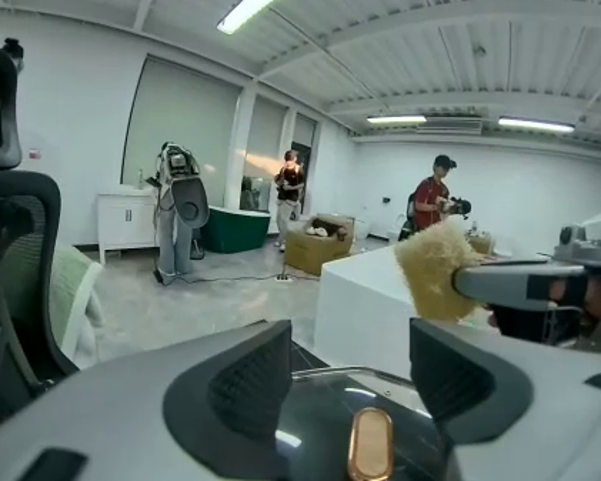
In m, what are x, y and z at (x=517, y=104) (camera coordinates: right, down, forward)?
(2.863, -1.837, 1.612)

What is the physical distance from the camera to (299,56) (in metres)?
2.247

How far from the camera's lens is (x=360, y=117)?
13.198 feet

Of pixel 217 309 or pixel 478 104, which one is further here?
pixel 478 104

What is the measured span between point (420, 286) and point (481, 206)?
4.495 metres

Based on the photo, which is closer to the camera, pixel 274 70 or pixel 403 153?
pixel 274 70

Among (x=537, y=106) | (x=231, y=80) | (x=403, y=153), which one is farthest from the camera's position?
(x=403, y=153)

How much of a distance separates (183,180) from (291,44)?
222.0 centimetres

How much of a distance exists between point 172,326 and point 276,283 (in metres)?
1.136

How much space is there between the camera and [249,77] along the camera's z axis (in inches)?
118.90

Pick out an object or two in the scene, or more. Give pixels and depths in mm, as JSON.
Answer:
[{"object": "scrubber", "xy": [436, 269], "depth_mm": 159}]

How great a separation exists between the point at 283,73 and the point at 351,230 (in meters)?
2.827

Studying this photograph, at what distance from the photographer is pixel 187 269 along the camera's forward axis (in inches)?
90.72

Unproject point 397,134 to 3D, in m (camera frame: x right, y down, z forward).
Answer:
(1.960, -2.219, 3.822)

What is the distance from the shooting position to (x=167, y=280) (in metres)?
2.042

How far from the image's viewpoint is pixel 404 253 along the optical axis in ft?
0.586

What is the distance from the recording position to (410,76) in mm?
2261

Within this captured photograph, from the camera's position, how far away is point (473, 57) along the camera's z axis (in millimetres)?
1409
